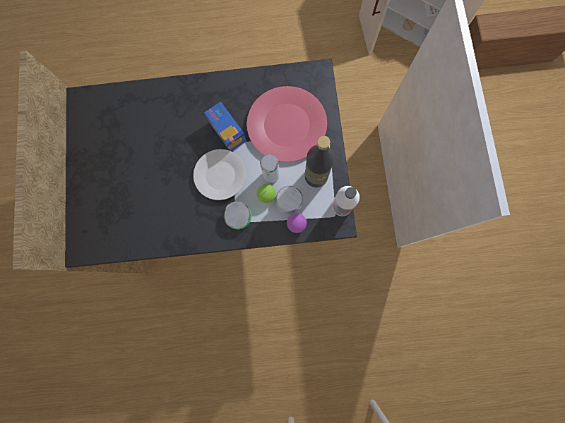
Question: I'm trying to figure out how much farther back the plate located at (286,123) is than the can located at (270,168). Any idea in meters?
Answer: Close to 0.16 metres.

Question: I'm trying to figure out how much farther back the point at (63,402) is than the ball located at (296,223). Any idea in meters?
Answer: Close to 0.61 metres.

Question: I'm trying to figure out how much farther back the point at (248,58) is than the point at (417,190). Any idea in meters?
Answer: Close to 0.57 metres.

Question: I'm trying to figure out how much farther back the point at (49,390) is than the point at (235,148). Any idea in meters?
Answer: Close to 0.52 metres.

